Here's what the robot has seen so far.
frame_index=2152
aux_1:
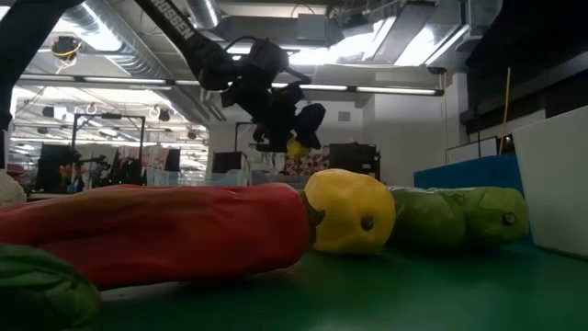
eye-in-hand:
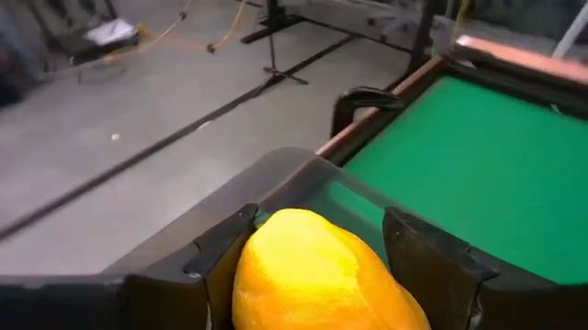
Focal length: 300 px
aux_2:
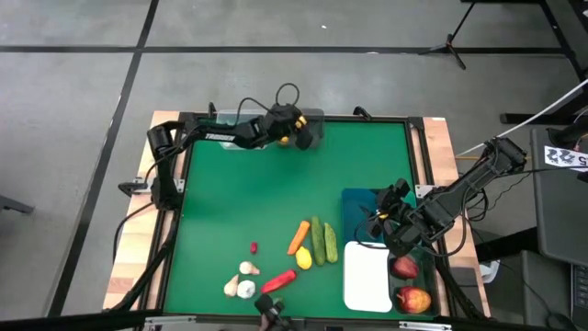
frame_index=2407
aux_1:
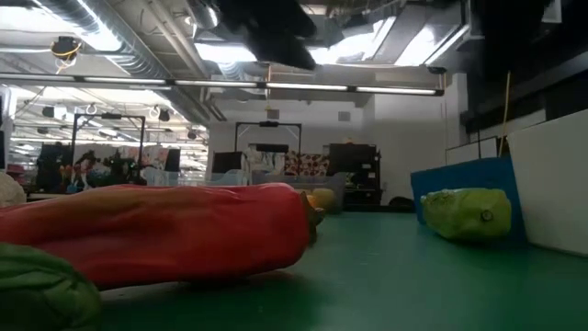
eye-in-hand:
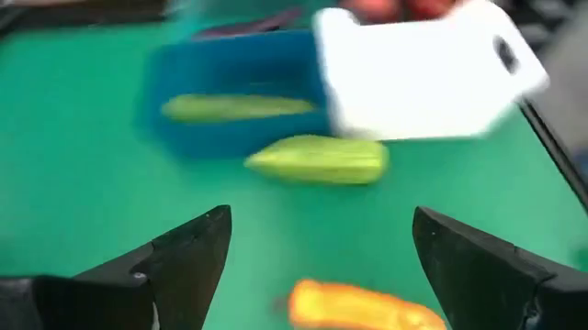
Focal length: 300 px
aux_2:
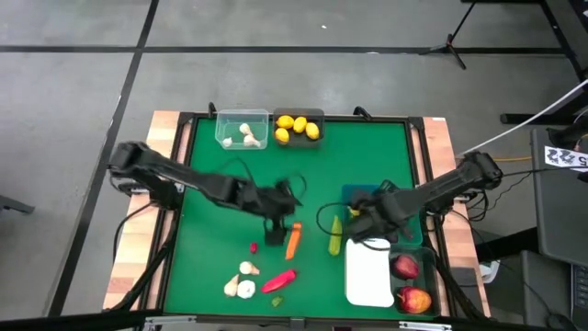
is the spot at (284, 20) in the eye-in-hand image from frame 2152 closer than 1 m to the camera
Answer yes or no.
No.
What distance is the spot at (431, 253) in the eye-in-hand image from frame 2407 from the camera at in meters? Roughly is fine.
Approx. 0.1 m.
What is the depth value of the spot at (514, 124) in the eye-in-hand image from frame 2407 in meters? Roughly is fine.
Approx. 0.3 m.
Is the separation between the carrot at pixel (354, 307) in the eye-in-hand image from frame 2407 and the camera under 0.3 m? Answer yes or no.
Yes.
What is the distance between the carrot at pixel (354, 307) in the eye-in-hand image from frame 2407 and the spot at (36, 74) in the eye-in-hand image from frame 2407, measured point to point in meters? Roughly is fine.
Approx. 0.5 m.
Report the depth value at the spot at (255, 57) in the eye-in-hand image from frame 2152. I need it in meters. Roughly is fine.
Approx. 2.2 m.
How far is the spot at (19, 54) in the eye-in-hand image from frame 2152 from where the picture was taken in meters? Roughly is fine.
Approx. 2.1 m.
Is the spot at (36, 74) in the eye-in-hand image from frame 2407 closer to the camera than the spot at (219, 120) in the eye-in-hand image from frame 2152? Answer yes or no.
Yes.
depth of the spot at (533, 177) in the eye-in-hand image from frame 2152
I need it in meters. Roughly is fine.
Approx. 0.3 m.
